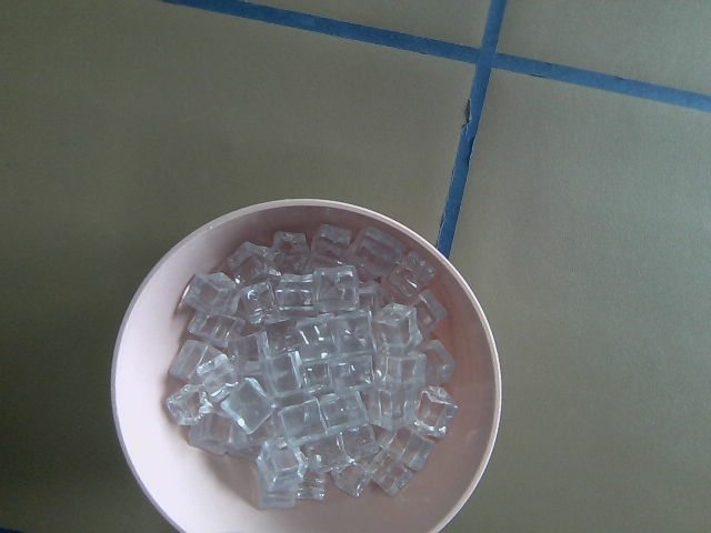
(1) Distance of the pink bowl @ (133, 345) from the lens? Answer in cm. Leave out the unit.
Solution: 28
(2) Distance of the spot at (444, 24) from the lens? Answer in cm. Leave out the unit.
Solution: 34
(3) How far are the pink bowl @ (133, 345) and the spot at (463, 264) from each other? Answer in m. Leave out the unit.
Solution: 0.21
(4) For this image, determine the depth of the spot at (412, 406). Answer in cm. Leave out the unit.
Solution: 31
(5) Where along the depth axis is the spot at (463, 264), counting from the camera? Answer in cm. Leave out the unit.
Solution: 36
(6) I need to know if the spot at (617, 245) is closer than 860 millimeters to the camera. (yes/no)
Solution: Yes.
